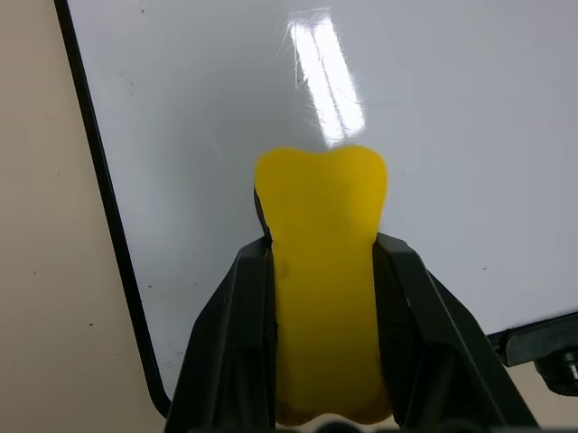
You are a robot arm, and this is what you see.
- Distance of the eraser near (321, 207) from the lens? I need it in mm. Answer in a sentence.
- I'd estimate 85 millimetres.
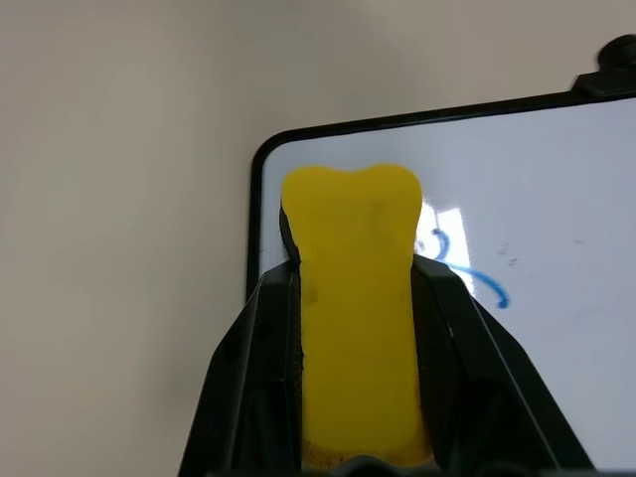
- Distance of the surface at (376, 173) from the lens? I need it in mm. Answer in a sentence.
- I'd estimate 96 millimetres.
